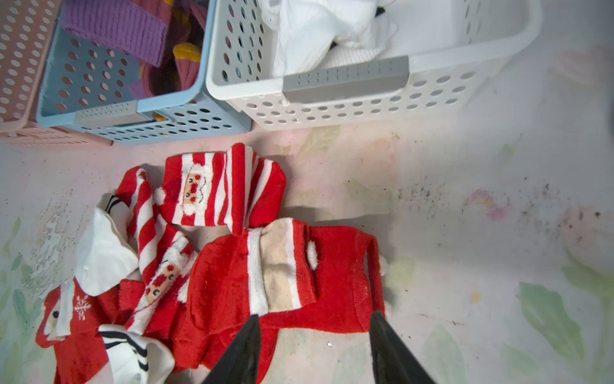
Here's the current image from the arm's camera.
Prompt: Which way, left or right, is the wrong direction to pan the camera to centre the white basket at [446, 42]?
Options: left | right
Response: left

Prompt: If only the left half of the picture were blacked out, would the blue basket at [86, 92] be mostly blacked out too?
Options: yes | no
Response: yes

